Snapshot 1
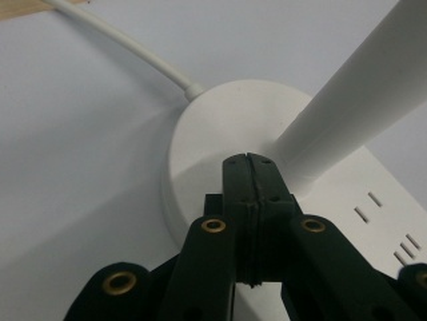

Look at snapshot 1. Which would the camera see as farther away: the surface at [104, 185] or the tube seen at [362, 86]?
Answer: The surface at [104, 185]
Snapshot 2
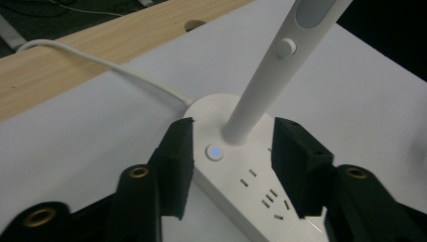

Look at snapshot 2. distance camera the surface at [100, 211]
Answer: Around 6.4 centimetres
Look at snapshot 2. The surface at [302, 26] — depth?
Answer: Around 10.2 centimetres
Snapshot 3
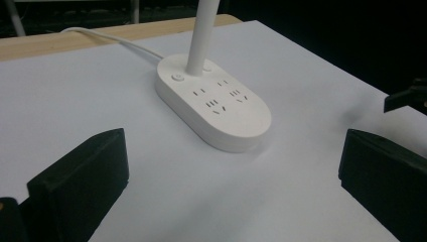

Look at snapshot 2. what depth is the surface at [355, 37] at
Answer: Around 42.2 centimetres
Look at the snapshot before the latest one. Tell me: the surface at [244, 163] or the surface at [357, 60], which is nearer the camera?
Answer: The surface at [244, 163]
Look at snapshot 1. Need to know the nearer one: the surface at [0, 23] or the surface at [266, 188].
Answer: The surface at [266, 188]
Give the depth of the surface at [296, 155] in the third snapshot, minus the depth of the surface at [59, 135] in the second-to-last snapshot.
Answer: 8.5 centimetres
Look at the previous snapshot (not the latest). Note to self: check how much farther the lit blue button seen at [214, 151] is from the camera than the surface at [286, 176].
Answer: Around 10.4 centimetres
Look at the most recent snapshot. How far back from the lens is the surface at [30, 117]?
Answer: Around 22.8 centimetres
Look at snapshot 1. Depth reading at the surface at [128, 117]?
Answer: Around 15.1 centimetres
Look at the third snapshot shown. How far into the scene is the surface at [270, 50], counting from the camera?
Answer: Around 50.1 centimetres
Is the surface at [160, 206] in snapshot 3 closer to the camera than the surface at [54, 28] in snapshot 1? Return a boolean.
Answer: False
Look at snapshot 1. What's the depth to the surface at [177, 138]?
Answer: Around 11.8 centimetres
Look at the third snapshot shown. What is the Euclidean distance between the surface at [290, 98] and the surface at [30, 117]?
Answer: Around 36.0 centimetres
